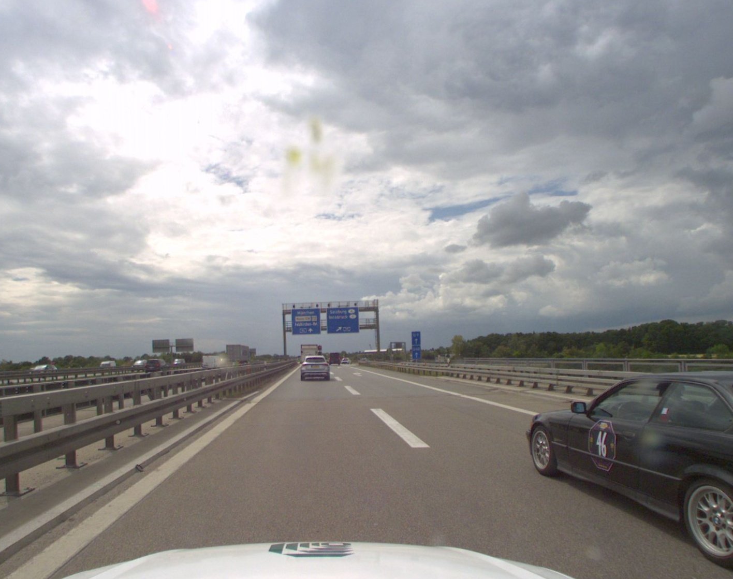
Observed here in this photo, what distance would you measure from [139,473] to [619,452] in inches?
218

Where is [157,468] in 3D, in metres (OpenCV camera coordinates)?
(-2.85, 2.40, 6.33)

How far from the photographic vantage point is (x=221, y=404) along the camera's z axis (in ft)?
47.7

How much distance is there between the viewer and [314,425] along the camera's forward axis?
10594mm

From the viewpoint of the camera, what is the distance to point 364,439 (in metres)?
8.88

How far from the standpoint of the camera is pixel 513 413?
12.9 metres

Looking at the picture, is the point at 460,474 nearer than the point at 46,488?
No

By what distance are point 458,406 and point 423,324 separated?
3271cm

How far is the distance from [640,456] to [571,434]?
1402 millimetres

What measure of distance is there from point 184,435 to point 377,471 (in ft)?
14.1

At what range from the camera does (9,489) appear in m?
4.82

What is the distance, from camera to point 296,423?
1098 cm

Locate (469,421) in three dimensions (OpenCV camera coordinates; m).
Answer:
(2.23, 2.89, 11.16)

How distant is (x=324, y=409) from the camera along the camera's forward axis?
13808mm

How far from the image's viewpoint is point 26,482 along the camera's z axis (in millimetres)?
5163

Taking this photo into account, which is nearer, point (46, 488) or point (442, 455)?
point (46, 488)

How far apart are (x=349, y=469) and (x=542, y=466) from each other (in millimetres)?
2551

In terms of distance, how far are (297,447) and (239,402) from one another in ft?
26.9

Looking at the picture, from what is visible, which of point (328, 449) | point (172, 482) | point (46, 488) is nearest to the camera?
point (46, 488)

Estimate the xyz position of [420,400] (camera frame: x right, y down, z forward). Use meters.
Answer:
(1.72, 3.61, 16.53)

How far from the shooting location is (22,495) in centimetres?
470

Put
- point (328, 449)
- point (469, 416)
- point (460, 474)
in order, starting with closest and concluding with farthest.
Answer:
point (460, 474) → point (328, 449) → point (469, 416)

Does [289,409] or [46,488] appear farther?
[289,409]
